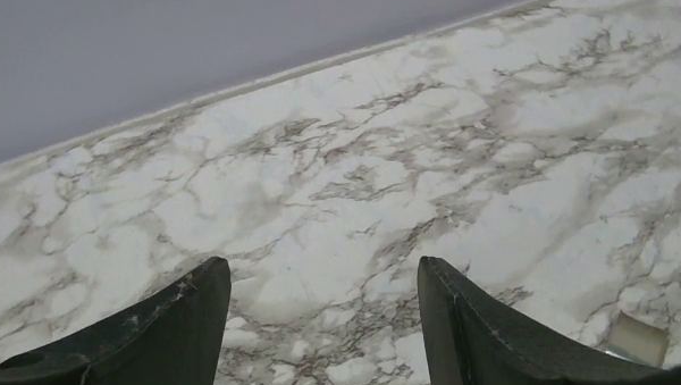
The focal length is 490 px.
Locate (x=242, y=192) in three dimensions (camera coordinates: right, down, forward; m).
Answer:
(-0.098, 0.000, 0.496)

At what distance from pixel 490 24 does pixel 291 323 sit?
423 mm

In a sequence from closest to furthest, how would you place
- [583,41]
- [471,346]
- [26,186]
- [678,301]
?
[471,346], [678,301], [26,186], [583,41]

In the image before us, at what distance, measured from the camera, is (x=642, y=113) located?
1.646 ft

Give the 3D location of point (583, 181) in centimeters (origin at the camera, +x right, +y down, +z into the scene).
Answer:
(23.4, -1.1, 46.6)

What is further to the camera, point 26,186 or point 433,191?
point 26,186

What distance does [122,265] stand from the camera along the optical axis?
465mm

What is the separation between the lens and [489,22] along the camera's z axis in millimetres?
595

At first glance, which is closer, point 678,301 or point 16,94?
point 678,301

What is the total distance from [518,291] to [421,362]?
0.342 feet

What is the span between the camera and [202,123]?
1.813 feet

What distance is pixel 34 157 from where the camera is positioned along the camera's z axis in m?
0.549

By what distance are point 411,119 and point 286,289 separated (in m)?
0.223

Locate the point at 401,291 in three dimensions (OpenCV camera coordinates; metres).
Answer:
(0.053, 0.086, 0.425)

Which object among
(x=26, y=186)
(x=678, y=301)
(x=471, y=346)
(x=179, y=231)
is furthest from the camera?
(x=26, y=186)

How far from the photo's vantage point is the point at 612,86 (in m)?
0.524

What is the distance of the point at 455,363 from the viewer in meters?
0.101

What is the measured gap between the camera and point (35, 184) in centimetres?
52.9

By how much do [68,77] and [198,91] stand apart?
0.131 metres

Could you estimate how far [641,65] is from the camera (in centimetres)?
53.6

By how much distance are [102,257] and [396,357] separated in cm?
29.4

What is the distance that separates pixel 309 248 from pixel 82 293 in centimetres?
21.4

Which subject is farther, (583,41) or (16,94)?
(583,41)
